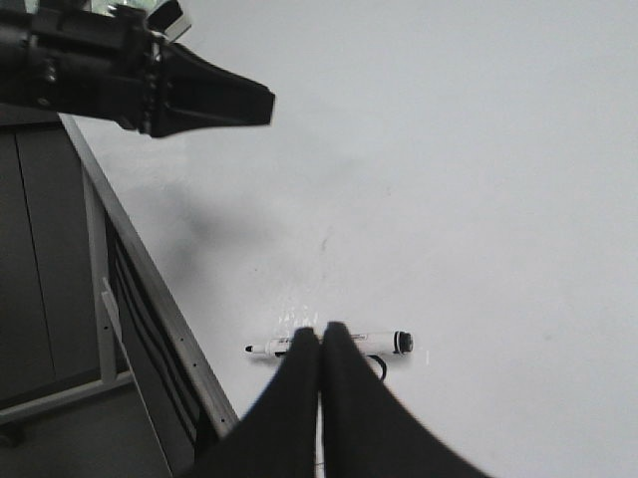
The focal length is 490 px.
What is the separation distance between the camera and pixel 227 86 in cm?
30.0

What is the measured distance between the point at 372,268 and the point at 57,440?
3.744ft

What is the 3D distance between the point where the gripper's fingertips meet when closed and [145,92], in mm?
229

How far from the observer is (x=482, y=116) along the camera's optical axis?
0.408 meters

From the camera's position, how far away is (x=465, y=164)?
394 mm

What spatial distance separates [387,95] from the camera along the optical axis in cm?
47.7

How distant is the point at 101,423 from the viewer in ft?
3.926

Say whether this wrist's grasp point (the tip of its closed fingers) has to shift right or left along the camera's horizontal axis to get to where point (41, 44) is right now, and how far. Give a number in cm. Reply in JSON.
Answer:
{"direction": "left", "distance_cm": 15.3}

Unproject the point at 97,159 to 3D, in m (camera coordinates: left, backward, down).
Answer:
(0.321, -0.698, -0.098)

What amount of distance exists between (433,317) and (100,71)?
263mm

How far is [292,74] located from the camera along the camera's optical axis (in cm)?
57.7

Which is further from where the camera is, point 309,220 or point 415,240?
point 309,220

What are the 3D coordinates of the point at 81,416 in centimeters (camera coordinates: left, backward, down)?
(59.6, -121.4, 46.4)

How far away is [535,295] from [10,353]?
3.950ft

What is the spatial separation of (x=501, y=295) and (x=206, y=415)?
253 mm

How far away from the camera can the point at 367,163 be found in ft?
1.473

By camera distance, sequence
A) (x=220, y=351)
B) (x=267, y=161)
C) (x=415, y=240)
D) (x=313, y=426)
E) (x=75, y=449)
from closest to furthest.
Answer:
1. (x=313, y=426)
2. (x=415, y=240)
3. (x=220, y=351)
4. (x=267, y=161)
5. (x=75, y=449)

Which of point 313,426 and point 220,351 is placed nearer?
point 313,426

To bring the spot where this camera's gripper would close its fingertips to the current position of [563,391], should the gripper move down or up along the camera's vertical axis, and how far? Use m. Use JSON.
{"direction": "down", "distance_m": 0.063}

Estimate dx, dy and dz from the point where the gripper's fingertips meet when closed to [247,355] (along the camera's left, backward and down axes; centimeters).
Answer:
(6.4, -29.7, 7.5)

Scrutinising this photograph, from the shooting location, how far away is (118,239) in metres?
0.599

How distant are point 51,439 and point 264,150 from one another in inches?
41.60

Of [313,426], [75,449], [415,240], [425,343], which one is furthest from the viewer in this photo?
[75,449]

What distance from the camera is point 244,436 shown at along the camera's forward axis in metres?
0.070

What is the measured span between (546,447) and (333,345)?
23.9cm

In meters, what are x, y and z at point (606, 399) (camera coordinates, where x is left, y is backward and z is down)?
(-0.158, -0.274, 0.095)

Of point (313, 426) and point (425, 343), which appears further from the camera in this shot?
point (425, 343)
